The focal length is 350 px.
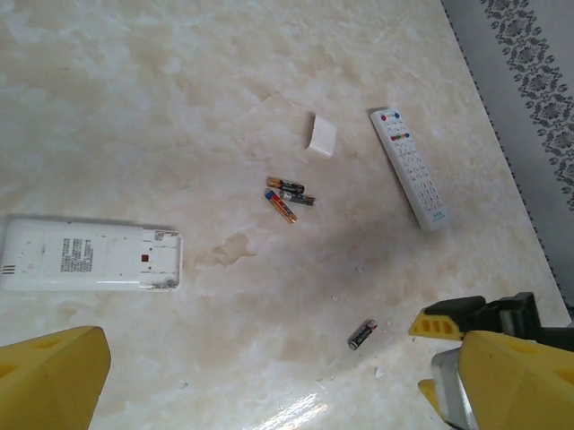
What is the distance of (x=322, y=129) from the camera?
17.28 inches

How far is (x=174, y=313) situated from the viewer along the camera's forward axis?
30.6 centimetres

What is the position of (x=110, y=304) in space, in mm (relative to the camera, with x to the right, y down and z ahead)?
(-138, 70, 285)

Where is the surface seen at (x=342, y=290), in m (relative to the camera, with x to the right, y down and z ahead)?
(0.069, 0.082, 0.399)

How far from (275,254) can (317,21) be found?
35.4 centimetres

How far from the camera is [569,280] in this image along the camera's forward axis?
67.6 centimetres

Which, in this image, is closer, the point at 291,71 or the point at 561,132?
the point at 291,71

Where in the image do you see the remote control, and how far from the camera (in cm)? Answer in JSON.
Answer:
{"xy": [410, 167], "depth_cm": 48.5}

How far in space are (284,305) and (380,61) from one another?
41.9 cm

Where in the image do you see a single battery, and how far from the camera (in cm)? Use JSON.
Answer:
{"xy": [360, 333], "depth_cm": 39.0}

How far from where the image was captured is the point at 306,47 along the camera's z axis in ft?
1.573

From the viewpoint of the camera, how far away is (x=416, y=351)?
1.406ft

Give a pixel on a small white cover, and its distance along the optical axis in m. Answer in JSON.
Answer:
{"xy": [321, 136], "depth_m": 0.435}

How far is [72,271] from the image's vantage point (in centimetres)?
26.3

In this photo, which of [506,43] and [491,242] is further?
[506,43]

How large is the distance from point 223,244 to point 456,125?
0.488m

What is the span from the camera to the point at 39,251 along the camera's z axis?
25.7cm

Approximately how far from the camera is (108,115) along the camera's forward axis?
1.066ft

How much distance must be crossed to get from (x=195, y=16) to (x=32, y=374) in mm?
429

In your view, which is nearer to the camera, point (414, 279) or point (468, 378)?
point (468, 378)
